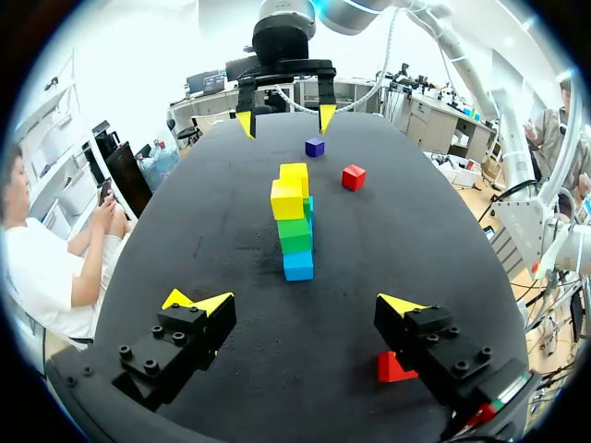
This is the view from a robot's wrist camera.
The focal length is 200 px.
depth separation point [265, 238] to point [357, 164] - 0.127 m
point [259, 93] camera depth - 2.326 m
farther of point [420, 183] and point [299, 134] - Point [299, 134]
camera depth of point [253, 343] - 0.168 m
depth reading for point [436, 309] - 0.069 m
